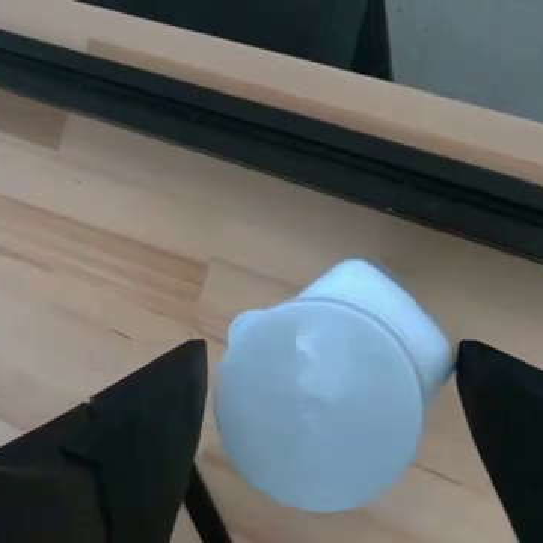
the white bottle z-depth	9.2 cm
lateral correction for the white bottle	Left by 0.2 cm
